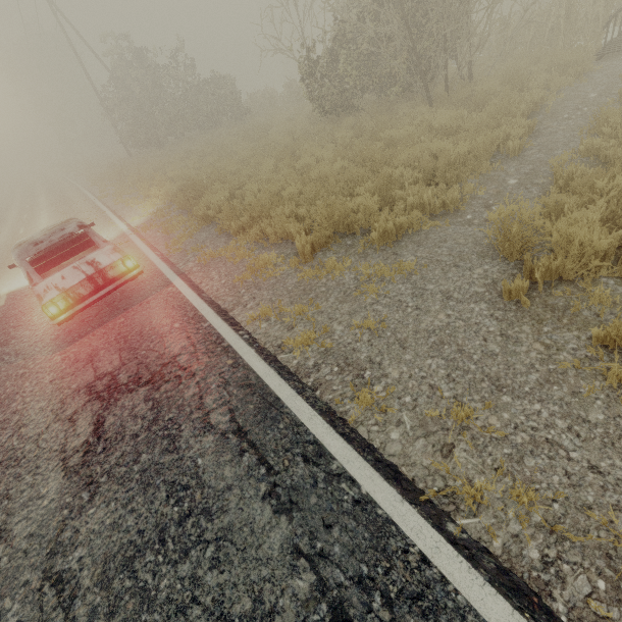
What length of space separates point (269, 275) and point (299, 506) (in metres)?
3.98

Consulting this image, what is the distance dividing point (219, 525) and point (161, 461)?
1007mm

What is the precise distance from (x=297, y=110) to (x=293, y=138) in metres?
5.91

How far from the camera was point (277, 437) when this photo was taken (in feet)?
10.3

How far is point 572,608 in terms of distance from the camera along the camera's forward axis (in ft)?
6.30

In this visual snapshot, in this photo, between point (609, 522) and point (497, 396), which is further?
point (497, 396)

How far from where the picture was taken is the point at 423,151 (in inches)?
315

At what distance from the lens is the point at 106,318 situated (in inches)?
237

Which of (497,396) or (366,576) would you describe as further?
(497,396)

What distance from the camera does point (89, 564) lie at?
266cm

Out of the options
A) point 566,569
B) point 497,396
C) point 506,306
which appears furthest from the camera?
point 506,306

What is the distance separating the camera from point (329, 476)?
2740mm

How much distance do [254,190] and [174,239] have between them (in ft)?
8.46

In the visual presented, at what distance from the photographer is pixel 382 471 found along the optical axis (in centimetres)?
269

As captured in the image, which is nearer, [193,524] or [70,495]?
[193,524]

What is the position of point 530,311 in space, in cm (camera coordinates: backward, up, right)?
(-365, -1, 242)

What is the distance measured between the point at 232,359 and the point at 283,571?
7.90 feet

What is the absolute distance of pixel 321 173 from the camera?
27.6ft

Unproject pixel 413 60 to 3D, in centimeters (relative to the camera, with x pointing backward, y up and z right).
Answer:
(-1189, 912, 372)

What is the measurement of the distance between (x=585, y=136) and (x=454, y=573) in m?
8.60

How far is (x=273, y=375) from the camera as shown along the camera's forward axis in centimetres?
381

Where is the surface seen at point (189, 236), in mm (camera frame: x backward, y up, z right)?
(-8854, 2049, -3342)

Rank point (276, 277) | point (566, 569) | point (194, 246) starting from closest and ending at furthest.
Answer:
point (566, 569) → point (276, 277) → point (194, 246)
